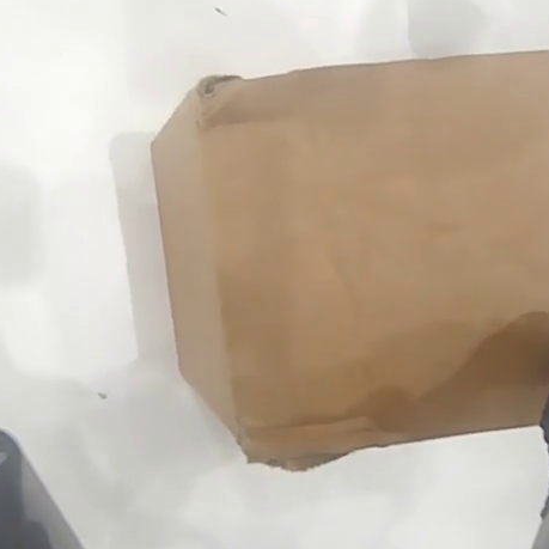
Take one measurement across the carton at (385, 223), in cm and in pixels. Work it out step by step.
Physical size ≈ 7.6 cm
Edges: (366, 64), (412, 442)
Size in the image = √((412 − 366)² + (442 − 64)²) = 381 px
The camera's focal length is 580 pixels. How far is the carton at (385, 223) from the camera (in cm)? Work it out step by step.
Depth = focal length × physical size ÷ size in the image = 580 × 7.6 ÷ 381 = 11.6 cm
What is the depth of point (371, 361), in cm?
11.6
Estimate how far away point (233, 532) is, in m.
0.207
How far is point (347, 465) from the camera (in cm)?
22.1
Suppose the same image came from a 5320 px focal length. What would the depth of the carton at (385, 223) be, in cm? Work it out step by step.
Depth = focal length × physical size ÷ size in the image = 5320 × 7.6 ÷ 381 = 106.1 cm
